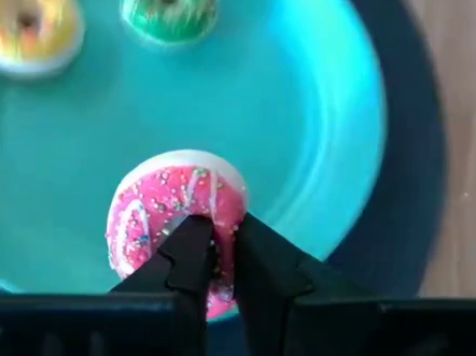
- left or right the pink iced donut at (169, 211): Left
